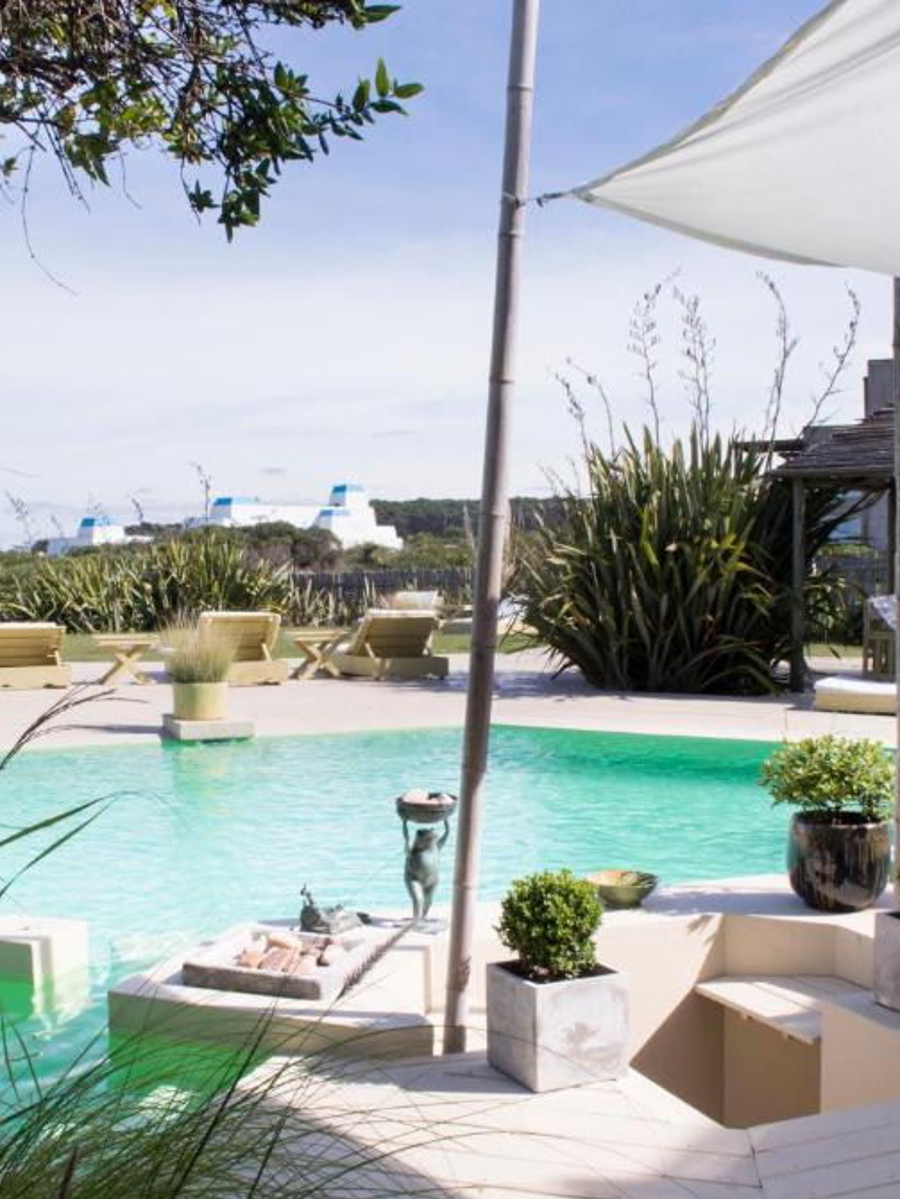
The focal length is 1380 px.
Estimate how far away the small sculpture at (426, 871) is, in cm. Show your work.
Opposite edges: (434, 825), (413, 918)
Actual size ~ 37.0 cm
Apparent size = sqrt((434 - 413)**2 + (918 - 825)**2) = 95 px
Depth = focal length * actual size / apparent size = 1380 * 37.0 / 95 = 537.5 cm
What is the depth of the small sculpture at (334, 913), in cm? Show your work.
Opposite edges: (300, 891), (365, 921)
Actual size ~ 26.4 cm
Apparent size = sqrt((365 - 300)**2 + (921 - 891)**2) = 72 px
Depth = focal length * actual size / apparent size = 1380 * 26.4 / 72 = 506.0 cm
